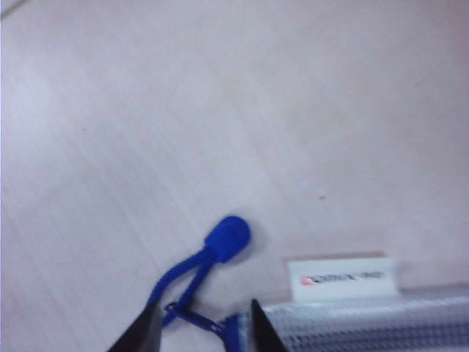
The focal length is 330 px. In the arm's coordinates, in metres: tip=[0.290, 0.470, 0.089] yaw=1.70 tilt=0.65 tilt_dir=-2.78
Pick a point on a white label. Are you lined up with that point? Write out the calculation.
White label: at (344, 277)
Going straight down, the gripper lands at: (237, 271)
Error right in the image ≈ 0.043 m
Error up in the image ≈ 0.000 m
Image right, in the arm's axes = (cos(yaw), sin(yaw)) = (cos(1.70), sin(1.70)) = (-0.129, 0.992)
Image up, in the arm's axes = (-sin(yaw), cos(yaw)) = (-0.992, -0.129)
Move = error right × image right + error up × image up = 0.043 × (-0.129, 0.992) + 0.000 × (-0.992, -0.129) = (-0.006, 0.043) m
Goal = tip + move = (0.290, 0.470) + (-0.006, 0.043) = (0.284, 0.513) m
Length of the move = √((-0.006)² + 0.043²) = 0.043 m
Lined up (within 0.02 m)? 0.043 ≥ 0.02, so no
